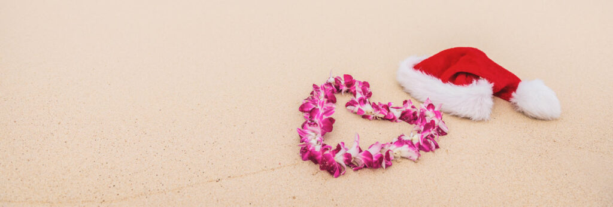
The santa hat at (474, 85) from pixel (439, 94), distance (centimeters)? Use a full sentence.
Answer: The vector from the santa hat at (474, 85) to pixel (439, 94) has a length of 8.5 cm.
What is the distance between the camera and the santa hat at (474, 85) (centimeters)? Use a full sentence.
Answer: The santa hat at (474, 85) lies at roughly 103.9 cm from the camera.
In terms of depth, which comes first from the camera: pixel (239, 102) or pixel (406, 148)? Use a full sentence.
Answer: Between pixel (239, 102) and pixel (406, 148), the one more in the foreground is pixel (406, 148).
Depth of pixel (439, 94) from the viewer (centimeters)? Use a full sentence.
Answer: Seen from the camera, pixel (439, 94) lies at a depth of 106.7 cm.
